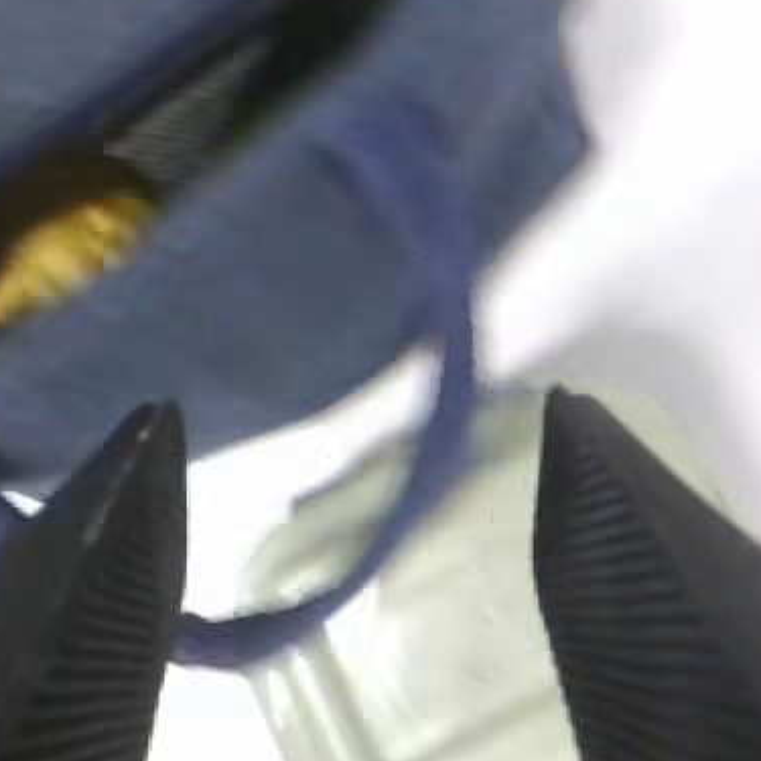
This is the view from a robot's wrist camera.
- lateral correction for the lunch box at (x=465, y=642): right
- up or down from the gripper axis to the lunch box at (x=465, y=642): down
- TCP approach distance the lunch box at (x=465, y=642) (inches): 4
